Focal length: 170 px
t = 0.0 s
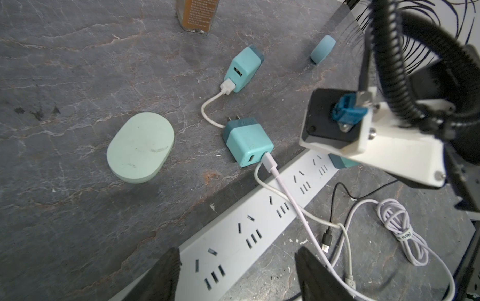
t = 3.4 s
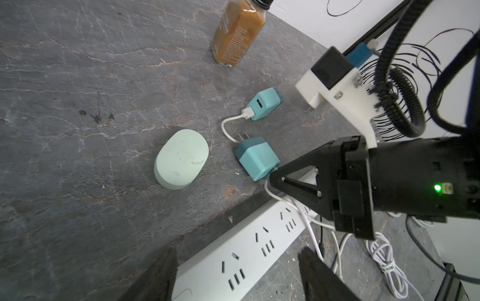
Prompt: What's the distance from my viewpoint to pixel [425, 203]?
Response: 132 millimeters.

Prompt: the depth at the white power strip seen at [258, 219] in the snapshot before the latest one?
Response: 156 millimeters.

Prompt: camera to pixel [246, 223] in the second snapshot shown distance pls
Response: 174 millimeters.

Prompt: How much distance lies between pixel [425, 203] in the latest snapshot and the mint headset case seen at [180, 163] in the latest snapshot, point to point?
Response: 198 millimeters.

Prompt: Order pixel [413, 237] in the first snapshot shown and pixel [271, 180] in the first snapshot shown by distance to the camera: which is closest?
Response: Pixel [271, 180] in the first snapshot shown.

